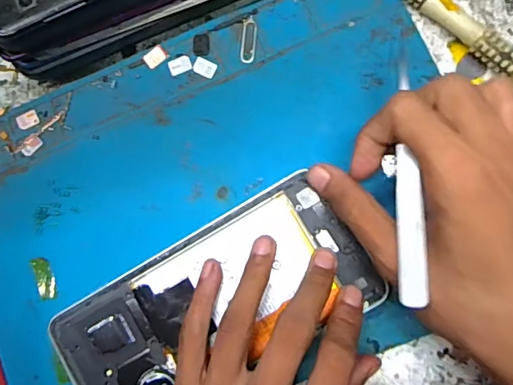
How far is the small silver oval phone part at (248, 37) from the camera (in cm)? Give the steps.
Edge pixels: (250, 17), (247, 63)
Real size parallel to the image plane ~ 2.7 cm
Size in pixels = sqrt((250 - 247)**2 + (63 - 17)**2) = 46 px
Focal length ~ 460 px
Distance = focal length * real size / size in pixels = 460 * 2.7 / 46 = 27.0 cm
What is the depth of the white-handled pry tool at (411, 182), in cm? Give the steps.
Edge pixels: (405, 61), (415, 308)
Real size parallel to the image plane ~ 11.8 cm
Size in pixels = sqrt((415 - 405)**2 + (308 - 61)**2) = 247 px
Distance = focal length * real size / size in pixels = 460 * 11.8 / 247 = 22.0 cm
